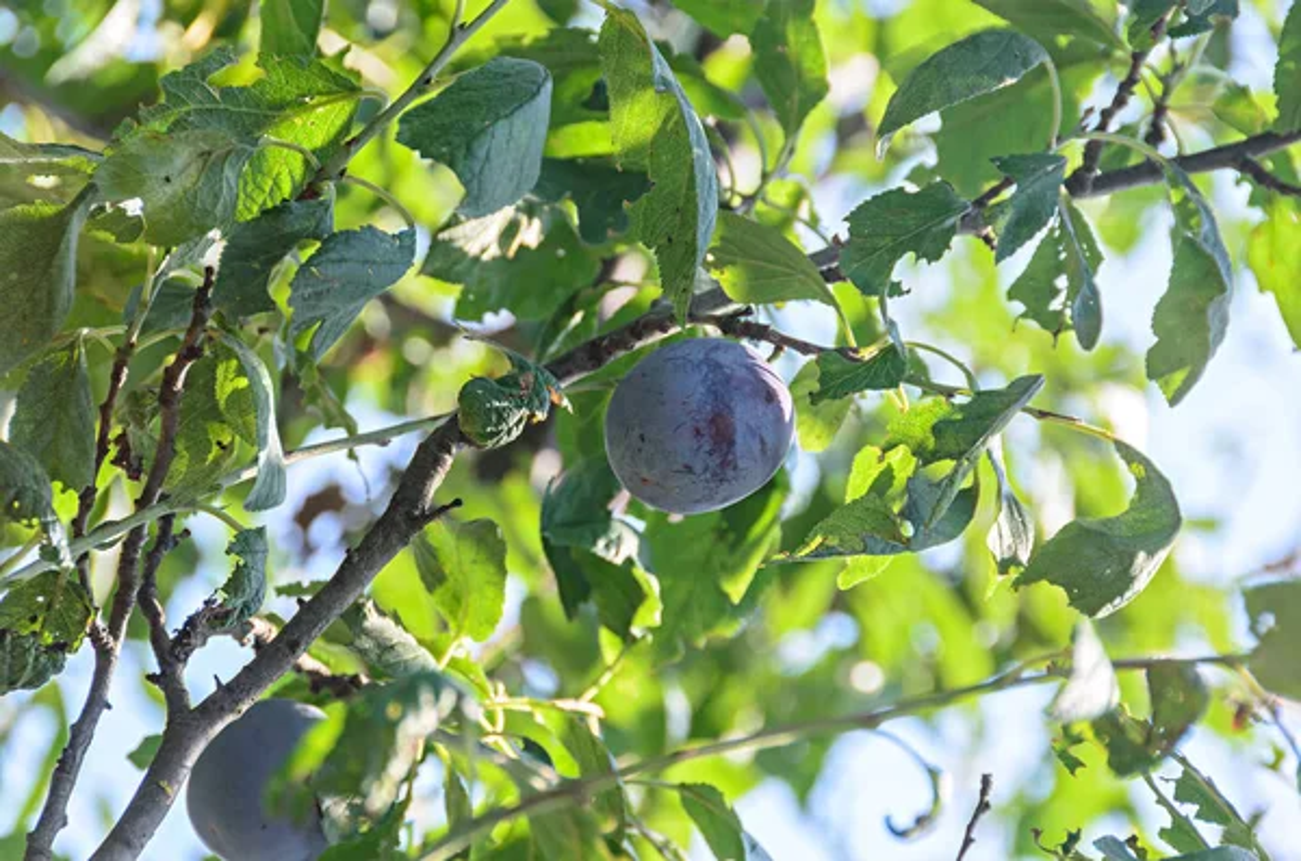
A gripper closing on the dark plum in background at pixel (699, 426) needs an opening of about 4 cm.
The longest visible dimension of the thin twig at pixel (1113, 111) is 5 cm.
Judging by eye, the thin twig at pixel (1113, 111) is 57 cm from the camera.
The thin twig at pixel (1113, 111) and the green leaf at pixel (1191, 293) are 6 cm apart.
